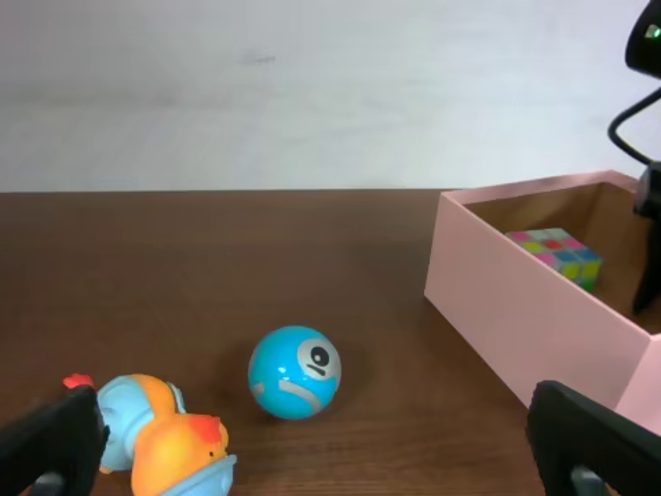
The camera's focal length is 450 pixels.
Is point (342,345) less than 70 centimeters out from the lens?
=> Yes
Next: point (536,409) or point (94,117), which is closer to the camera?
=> Point (536,409)
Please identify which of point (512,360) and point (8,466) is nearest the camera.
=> Point (8,466)
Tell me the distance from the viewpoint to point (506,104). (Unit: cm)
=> 58.2 centimeters
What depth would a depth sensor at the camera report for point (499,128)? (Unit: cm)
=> 59.8 centimeters
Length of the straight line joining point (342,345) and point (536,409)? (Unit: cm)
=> 26.5 centimeters
